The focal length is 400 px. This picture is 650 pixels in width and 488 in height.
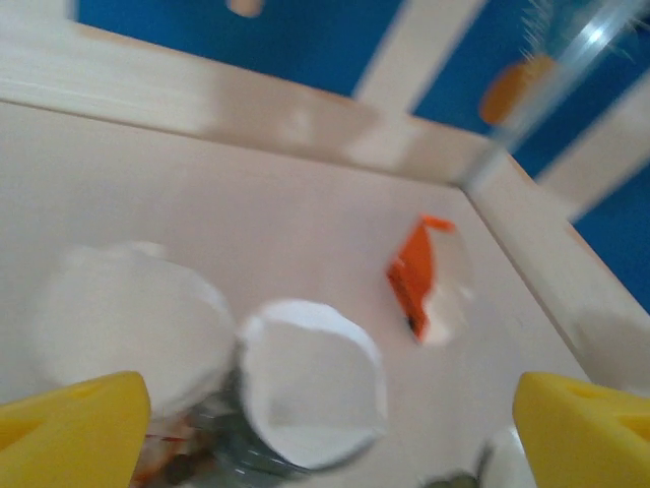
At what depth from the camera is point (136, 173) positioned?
52.9 cm

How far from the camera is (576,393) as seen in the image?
3.05 inches

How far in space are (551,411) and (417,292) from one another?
0.476m

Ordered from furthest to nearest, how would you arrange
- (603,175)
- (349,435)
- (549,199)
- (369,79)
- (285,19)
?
(549,199), (603,175), (369,79), (285,19), (349,435)

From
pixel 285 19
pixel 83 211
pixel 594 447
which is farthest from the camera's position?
pixel 285 19

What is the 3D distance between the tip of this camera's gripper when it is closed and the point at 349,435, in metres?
0.162

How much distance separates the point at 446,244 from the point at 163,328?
0.394m

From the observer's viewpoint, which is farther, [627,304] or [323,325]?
[627,304]

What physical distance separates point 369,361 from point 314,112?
20.39 inches

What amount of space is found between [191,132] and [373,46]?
319mm

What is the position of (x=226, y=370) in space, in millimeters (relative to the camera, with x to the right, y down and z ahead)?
(-58, 75, 236)

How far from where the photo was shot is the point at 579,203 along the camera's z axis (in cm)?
76.3

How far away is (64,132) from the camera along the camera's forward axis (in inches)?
20.35

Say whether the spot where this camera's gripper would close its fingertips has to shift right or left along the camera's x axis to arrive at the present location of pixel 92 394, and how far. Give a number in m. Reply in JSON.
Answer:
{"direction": "left", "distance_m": 0.048}

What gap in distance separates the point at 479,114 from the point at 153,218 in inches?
26.28

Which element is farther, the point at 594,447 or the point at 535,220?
the point at 535,220

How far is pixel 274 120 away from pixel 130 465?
2.111 feet

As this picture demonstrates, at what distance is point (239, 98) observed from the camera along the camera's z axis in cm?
62.2

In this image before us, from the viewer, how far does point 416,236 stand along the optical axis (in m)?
0.545

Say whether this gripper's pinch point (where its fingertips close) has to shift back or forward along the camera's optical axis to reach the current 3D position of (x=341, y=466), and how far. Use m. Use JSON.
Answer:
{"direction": "forward", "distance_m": 0.133}

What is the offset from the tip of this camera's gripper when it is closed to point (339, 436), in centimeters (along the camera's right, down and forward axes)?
(0.7, 7.8, 13.9)

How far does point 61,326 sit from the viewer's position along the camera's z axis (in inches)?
8.26

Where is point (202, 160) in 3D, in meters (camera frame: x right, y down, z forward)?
(-0.186, -0.126, 0.604)

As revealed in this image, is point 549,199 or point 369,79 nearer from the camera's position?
point 369,79

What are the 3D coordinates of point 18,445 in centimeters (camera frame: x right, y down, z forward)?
(-4.8, 3.2, 6.2)

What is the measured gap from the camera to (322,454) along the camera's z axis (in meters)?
0.221

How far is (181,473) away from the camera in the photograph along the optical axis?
0.843 feet
